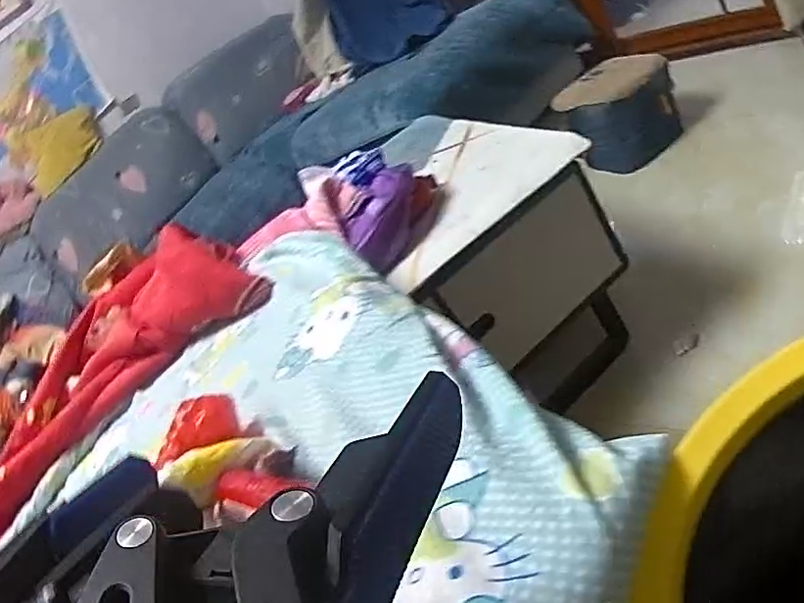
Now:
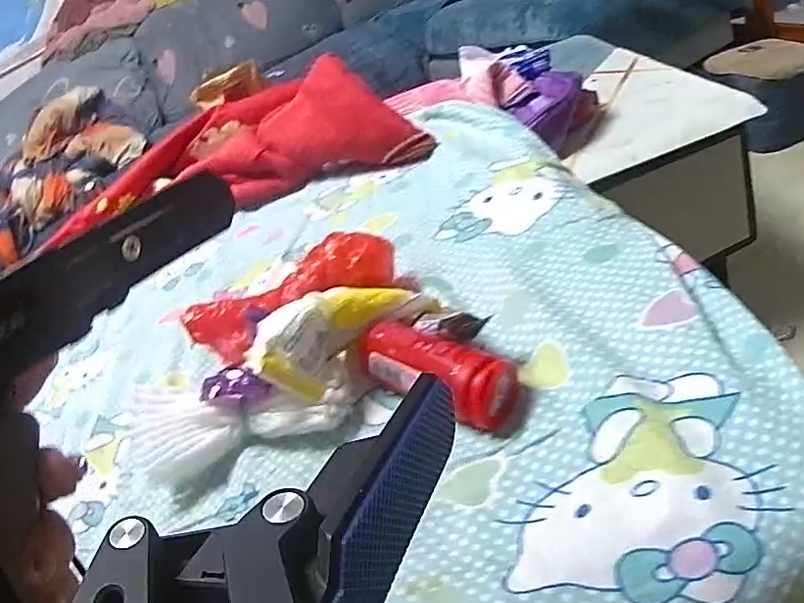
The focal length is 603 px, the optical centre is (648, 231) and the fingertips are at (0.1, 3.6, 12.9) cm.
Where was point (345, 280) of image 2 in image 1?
[197, 442]
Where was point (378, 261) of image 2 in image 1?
[222, 417]
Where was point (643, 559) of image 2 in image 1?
out of view
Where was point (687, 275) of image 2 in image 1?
[464, 359]
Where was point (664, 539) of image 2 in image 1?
out of view
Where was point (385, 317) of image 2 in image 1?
[229, 466]
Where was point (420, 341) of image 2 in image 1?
[251, 482]
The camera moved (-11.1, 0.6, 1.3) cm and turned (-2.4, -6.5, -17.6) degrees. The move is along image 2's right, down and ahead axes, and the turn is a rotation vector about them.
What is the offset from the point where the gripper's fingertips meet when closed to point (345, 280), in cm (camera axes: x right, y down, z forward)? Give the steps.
In image 1: (197, 442)
Lens distortion: too large to triangulate
Depth by eye: about 32.4 cm
Right of the camera: about -18.0 cm
Down from the camera: about 2.9 cm
From the fingertips = (right, down, depth) - fingertips = (-18.0, 2.9, 32.4) - (0.1, 3.6, 12.9) = (-18.1, -0.7, 19.5) cm
Between the fingers? no
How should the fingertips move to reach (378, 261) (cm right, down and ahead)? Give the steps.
In image 1: (222, 417)
Lens distortion: too large to triangulate
Depth by eye: about 34.0 cm
Right of the camera: about -16.4 cm
Down from the camera: about 1.8 cm
From the fingertips = (right, down, depth) - fingertips = (-16.4, 1.8, 34.0) - (0.1, 3.6, 12.9) = (-16.5, -1.8, 21.1) cm
Between the fingers? no
